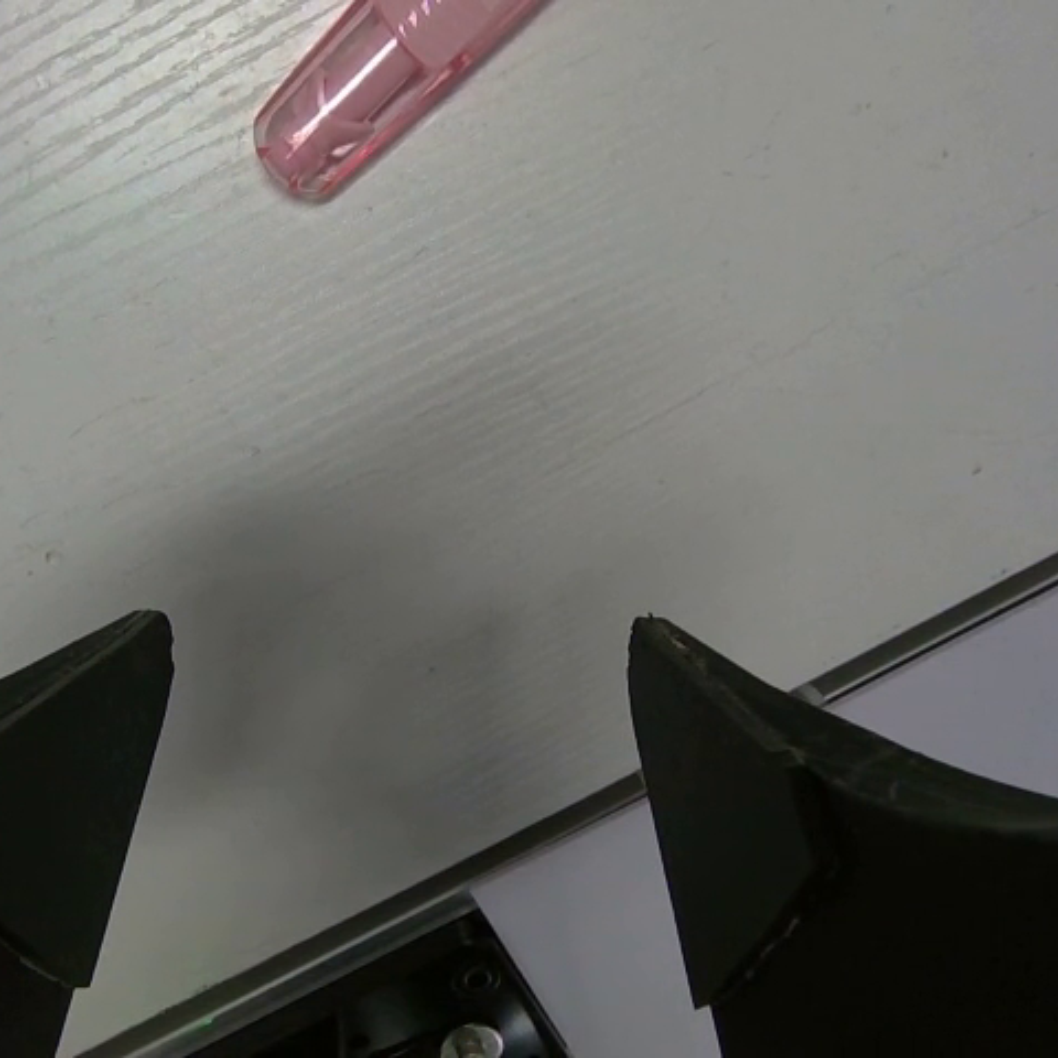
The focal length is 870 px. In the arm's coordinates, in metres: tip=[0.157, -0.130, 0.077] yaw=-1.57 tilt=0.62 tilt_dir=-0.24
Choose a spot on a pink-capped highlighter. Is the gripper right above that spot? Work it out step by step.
Pink-capped highlighter: pixel (391, 56)
Where the gripper would land: (361, 528)
Offset right in the picture ≈ 0.007 m
Offset up in the picture ≈ 0.103 m
Picture right, in the arm's axes = (cos(yaw), sin(yaw)) = (cos(-1.57), sin(-1.57)) = (0.001, -1.000)
Picture up, in the arm's axes = (-sin(yaw), cos(yaw)) = (1.000, 0.001)
Move = offset right * picture right + offset up * picture up = 0.007 * (0.001, -1.000) + 0.103 * (1.000, 0.001) = (0.103, -0.007) m
Target = tip + move = (0.157, -0.130) + (0.103, -0.007) = (0.260, -0.137) m
Distance to move = sqrt(0.103^2 + (-0.007)^2) = 0.103 m
Lined up (within 0.02 m)? 0.103 >= 0.02, so no
